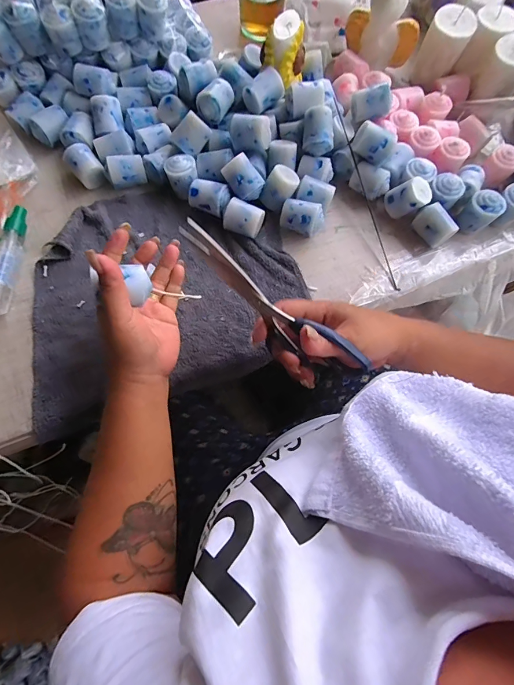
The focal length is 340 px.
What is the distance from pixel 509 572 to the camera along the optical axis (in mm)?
134

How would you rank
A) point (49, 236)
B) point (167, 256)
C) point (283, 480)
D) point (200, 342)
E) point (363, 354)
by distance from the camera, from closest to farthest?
point (283, 480) → point (363, 354) → point (167, 256) → point (200, 342) → point (49, 236)

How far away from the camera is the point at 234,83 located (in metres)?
0.45

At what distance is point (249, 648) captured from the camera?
165mm

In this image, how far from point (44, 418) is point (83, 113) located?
38.7 centimetres

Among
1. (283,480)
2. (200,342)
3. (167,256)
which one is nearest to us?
(283,480)

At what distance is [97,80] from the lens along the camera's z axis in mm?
435

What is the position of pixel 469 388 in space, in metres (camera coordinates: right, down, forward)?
(0.146, 0.032, 0.235)

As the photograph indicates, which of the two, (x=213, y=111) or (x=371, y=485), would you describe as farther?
(x=213, y=111)

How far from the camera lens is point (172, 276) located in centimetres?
35.2

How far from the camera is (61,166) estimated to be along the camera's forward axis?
45.5 cm

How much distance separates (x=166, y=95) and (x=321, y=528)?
524 mm

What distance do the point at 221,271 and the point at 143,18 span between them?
42.5 cm

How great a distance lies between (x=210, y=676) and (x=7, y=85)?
651mm

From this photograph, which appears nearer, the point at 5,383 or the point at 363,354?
the point at 363,354

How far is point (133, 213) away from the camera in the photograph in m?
0.43

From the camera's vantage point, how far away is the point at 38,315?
1.256ft

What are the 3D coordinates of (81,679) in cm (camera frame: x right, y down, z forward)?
(-11.0, 21.1, 21.4)

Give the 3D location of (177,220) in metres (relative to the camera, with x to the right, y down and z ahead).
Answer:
(-0.101, -0.154, 0.434)

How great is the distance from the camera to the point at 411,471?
20.6 cm

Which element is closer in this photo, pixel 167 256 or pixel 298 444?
pixel 298 444

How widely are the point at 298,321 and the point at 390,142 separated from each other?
295 millimetres

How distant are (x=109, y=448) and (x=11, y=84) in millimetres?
502
